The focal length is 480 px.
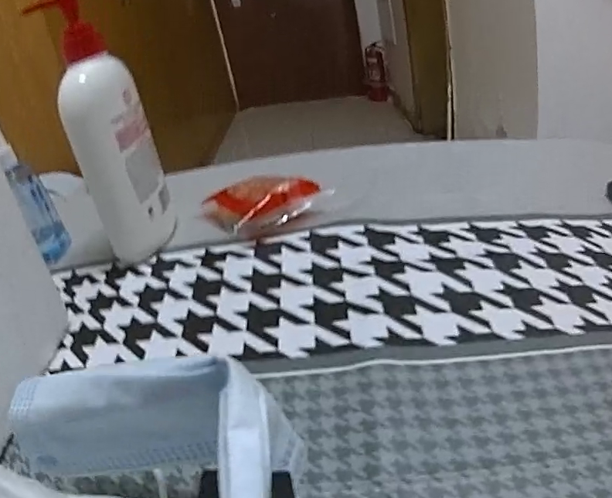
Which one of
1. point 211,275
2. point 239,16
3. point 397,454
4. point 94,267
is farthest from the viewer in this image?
point 239,16

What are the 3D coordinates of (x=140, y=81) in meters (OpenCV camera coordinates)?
(-0.642, -0.718, 1.787)

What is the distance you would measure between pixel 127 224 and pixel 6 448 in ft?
0.552

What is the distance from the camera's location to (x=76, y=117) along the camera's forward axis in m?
0.266

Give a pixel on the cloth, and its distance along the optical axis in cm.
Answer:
(515, 424), 17.2 cm

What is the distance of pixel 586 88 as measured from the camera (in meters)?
1.079

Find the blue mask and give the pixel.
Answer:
[159, 413]

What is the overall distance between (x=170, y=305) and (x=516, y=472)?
208mm

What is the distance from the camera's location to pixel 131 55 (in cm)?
172.6

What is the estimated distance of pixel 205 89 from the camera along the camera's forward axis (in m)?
2.863

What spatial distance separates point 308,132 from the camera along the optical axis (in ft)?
9.934

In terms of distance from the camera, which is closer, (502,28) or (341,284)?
(341,284)

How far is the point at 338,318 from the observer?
0.243 metres

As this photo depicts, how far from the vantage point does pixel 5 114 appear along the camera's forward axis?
1.239 metres

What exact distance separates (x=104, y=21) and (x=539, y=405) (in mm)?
1792

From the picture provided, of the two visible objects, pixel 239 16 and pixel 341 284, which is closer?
pixel 341 284

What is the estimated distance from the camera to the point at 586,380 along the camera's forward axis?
18.6cm

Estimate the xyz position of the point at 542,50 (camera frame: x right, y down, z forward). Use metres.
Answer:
(0.614, -0.545, 1.047)

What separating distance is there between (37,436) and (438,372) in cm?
16.6
